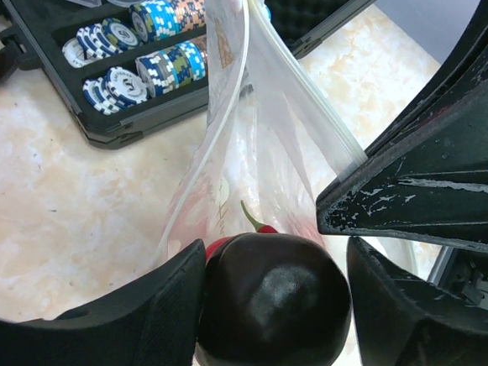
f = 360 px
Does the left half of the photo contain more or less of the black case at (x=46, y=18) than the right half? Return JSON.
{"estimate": "more"}
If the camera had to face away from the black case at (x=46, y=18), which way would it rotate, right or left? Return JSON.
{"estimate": "right"}
